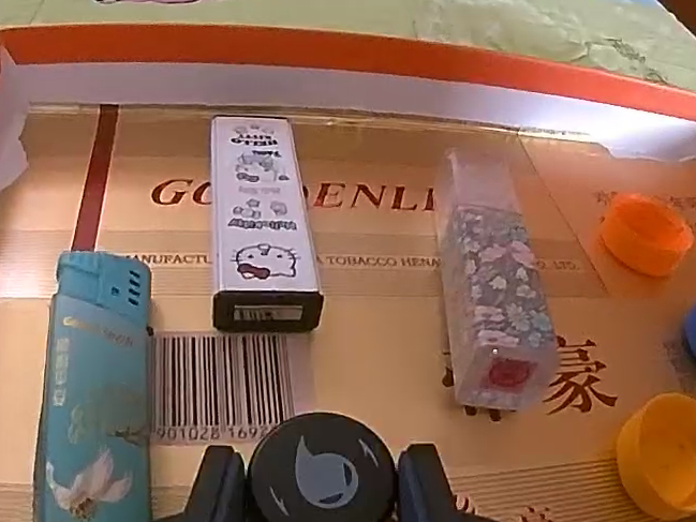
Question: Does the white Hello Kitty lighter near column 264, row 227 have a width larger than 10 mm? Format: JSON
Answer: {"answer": true}

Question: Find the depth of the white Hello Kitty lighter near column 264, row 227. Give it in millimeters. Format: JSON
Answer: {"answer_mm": 161}

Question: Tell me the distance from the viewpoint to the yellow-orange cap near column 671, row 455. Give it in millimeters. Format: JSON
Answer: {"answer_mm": 139}

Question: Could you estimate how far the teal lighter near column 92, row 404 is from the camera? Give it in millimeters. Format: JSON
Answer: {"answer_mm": 122}

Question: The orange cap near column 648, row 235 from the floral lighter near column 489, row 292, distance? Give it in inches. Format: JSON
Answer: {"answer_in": 3.4}

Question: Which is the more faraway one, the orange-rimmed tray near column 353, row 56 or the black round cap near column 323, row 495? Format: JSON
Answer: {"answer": "orange-rimmed tray"}

